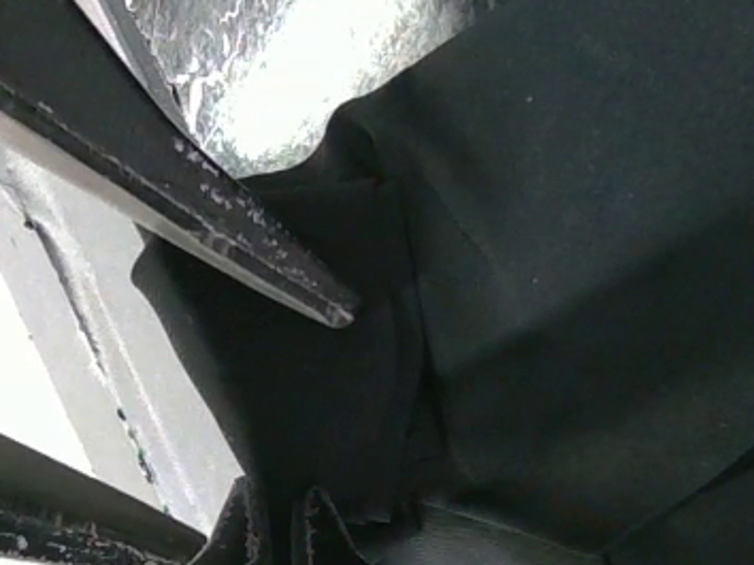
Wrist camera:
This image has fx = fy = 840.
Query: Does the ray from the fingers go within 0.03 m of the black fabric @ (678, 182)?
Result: nope
